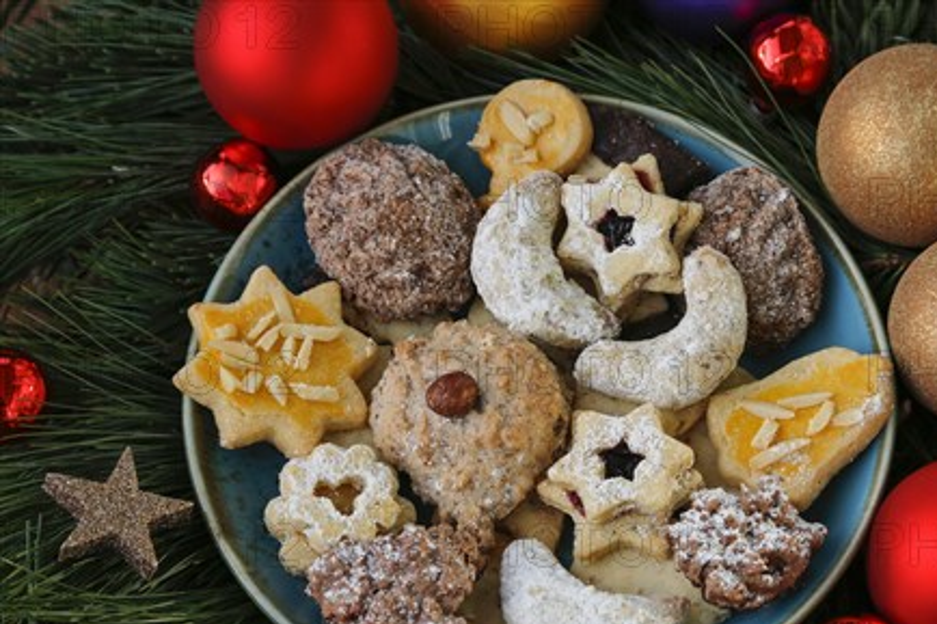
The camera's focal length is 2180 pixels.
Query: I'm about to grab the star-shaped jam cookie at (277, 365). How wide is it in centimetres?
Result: 5.1
